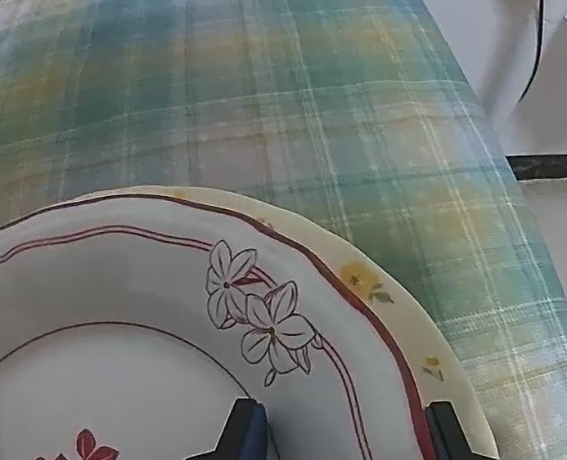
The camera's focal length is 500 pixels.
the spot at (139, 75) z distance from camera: 0.255m
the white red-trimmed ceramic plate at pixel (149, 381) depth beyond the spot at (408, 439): 0.042m
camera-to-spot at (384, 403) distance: 0.100m
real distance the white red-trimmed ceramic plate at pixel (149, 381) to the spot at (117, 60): 0.197m
